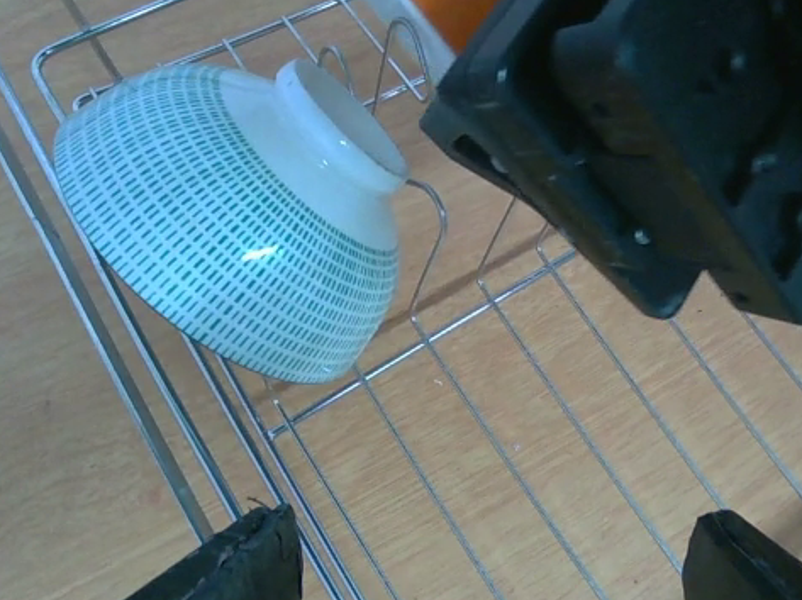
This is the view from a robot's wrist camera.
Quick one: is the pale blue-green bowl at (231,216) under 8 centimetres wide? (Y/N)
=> N.
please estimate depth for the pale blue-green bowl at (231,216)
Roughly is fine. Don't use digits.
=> Seventeen centimetres.
